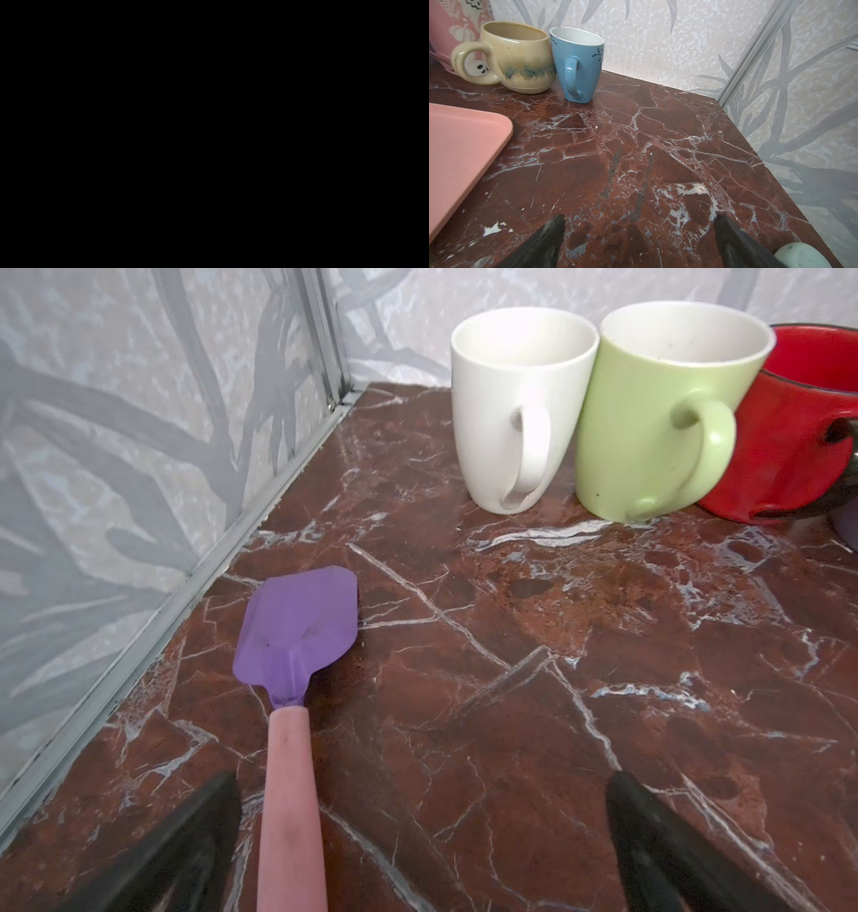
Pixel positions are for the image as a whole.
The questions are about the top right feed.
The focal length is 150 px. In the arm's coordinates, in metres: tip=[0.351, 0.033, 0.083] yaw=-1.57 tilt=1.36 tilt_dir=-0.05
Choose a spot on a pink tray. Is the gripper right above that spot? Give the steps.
Pink tray: at (463, 143)
Going straight down, the gripper lands at: (617, 259)
Error right in the picture ≈ -0.192 m
Error up in the picture ≈ 0.092 m
Picture right, in the arm's axes = (cos(yaw), sin(yaw)) = (cos(-1.57), sin(-1.57)) = (0.001, -1.000)
Picture up, in the arm's axes = (-sin(yaw), cos(yaw)) = (1.000, 0.001)
Move = error right × picture right + error up × picture up = -0.192 × (0.001, -1.000) + 0.092 × (1.000, 0.001) = (0.092, 0.192) m
Target = tip + move = (0.351, 0.033) + (0.092, 0.192) = (0.443, 0.225) m
Distance to move = √(0.092² + 0.192²) = 0.213 m
Lined up (within 0.02 m)? 0.213 ≥ 0.02, so no
